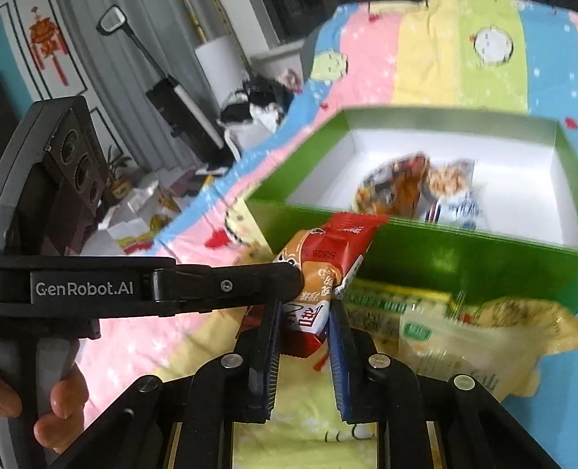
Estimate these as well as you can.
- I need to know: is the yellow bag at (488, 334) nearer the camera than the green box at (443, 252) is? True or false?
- true
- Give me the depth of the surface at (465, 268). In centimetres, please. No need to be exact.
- 15 cm
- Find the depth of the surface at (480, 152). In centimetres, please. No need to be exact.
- 26 cm
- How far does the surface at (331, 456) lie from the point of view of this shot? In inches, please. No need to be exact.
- 5 in
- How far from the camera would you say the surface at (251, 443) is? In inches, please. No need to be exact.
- 6 in
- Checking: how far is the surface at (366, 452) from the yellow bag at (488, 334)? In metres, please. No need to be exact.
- 0.10 m
